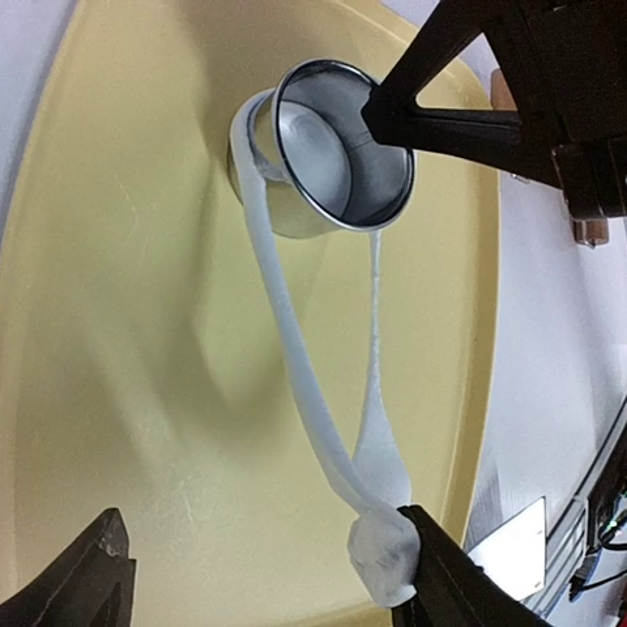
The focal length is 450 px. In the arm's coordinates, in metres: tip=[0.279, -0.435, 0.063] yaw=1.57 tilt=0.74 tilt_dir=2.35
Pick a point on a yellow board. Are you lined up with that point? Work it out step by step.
Yellow board: at (139, 397)
Where the gripper would land if lowered vertically: (178, 468)
Gap right in the image ≈ -0.013 m
Gap up in the image ≈ 0.024 m
Image right, in the arm's axes = (cos(yaw), sin(yaw)) = (cos(1.57), sin(1.57)) = (0.001, 1.000)
Image up, in the arm's axes = (-sin(yaw), cos(yaw)) = (-1.000, 0.001)
Move = gap right · image right + gap up · image up = -0.013 · (0.001, 1.000) + 0.024 · (-1.000, 0.001) = (-0.024, -0.013) m
New position = tip + move = (0.279, -0.435) + (-0.024, -0.013) = (0.255, -0.448) m
Length of the move = √((-0.024)² + (-0.013)²) = 0.027 m
Lined up (within 0.02 m)? 0.027 ≥ 0.02, so no
